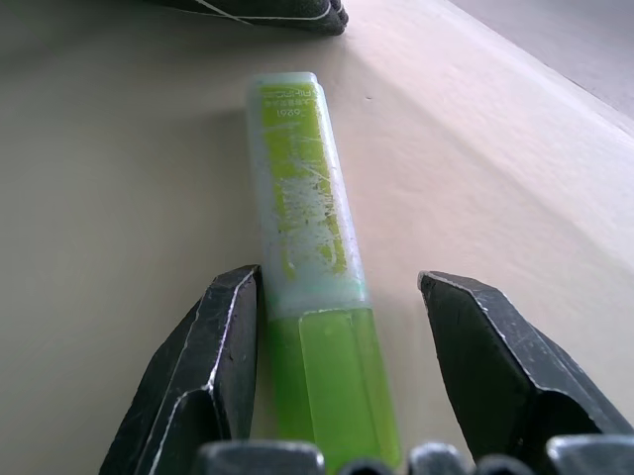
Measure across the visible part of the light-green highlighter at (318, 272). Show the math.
Physical size ≈ 2.5 cm
Edge pixels: (264, 283), (361, 264)
Apparent size = √((361 − 264)² + (283 − 264)²) = 99 px
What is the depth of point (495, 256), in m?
0.12
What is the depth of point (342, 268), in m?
0.10
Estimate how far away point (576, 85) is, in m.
0.16
